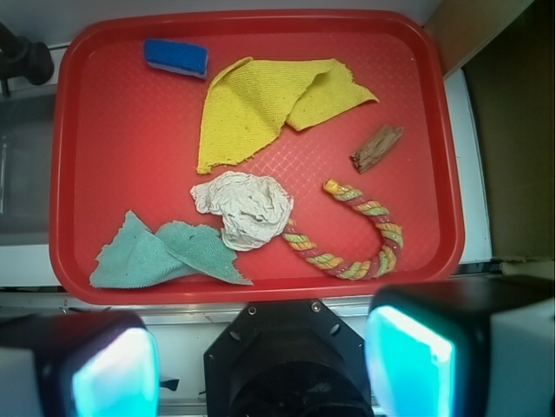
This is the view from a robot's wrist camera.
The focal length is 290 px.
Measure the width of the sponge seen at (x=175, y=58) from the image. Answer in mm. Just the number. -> 33
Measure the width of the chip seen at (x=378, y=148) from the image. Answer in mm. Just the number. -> 24
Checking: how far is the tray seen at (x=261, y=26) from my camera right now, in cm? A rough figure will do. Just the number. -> 31
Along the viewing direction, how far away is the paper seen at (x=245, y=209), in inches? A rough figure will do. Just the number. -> 10
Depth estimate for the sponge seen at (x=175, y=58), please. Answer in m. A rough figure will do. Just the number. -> 0.29
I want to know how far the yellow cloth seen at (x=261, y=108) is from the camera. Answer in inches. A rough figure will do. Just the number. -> 11
